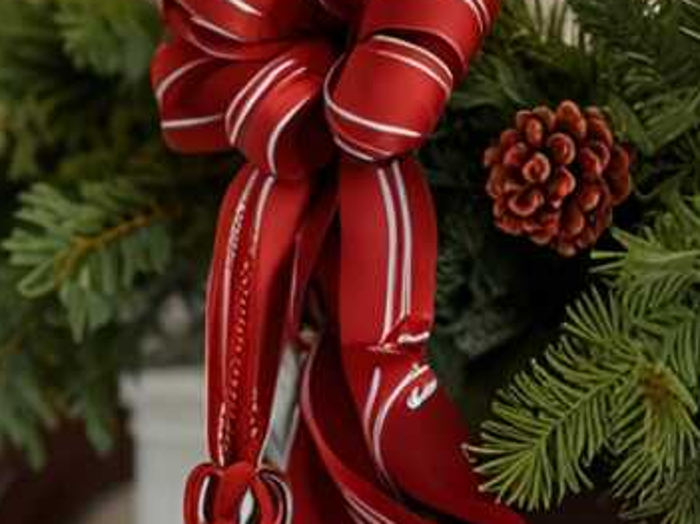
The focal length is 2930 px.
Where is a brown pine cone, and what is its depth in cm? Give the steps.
Location: (557, 176)
Edges: (537, 244), (581, 106)
Size in the image = √((581 − 537)² + (244 − 106)²) = 145 px
Actual size ≈ 4.3 cm
Distance = focal length × actual size ÷ size in the image = 2930 × 4.3 ÷ 145 = 86.9 cm
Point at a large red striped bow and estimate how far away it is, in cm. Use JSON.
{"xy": [365, 325], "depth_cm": 87.5}
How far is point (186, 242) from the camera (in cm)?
102.9
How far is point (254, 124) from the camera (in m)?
0.88
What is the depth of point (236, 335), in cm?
87.5
